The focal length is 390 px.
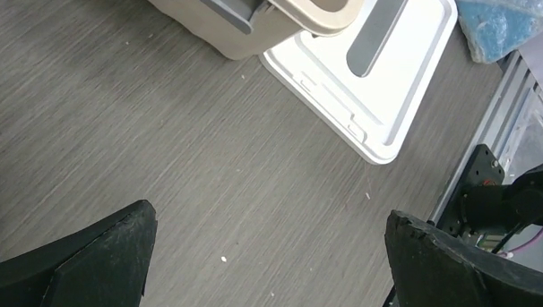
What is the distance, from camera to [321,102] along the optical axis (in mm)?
413

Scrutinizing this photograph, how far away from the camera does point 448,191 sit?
51.7 cm

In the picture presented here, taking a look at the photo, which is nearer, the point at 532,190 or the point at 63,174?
the point at 63,174

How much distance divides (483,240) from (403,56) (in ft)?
0.886

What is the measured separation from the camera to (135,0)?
338 millimetres

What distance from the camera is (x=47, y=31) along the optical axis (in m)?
0.301

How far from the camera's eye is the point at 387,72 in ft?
1.528

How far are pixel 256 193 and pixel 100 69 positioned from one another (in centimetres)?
17.3

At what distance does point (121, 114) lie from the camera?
0.320m

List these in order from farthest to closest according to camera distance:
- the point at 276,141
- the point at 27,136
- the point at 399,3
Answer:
the point at 399,3 → the point at 276,141 → the point at 27,136

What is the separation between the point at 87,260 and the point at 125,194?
0.758ft

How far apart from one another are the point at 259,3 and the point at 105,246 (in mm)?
193

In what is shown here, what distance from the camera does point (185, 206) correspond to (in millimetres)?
337

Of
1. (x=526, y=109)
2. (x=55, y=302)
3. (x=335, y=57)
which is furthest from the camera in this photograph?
(x=526, y=109)

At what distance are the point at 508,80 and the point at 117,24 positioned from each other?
0.596m

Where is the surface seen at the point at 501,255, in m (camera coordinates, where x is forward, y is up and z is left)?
(0.552, -0.149, -0.336)

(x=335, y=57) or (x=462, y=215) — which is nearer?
(x=335, y=57)

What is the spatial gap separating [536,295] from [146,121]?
310mm

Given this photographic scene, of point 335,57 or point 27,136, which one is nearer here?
point 27,136

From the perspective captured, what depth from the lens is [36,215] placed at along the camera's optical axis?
0.281 meters

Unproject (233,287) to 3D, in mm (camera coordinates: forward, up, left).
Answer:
(348, -122, 35)

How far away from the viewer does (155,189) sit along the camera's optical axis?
32.5cm

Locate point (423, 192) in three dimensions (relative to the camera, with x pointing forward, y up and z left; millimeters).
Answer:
(491, -51, -195)
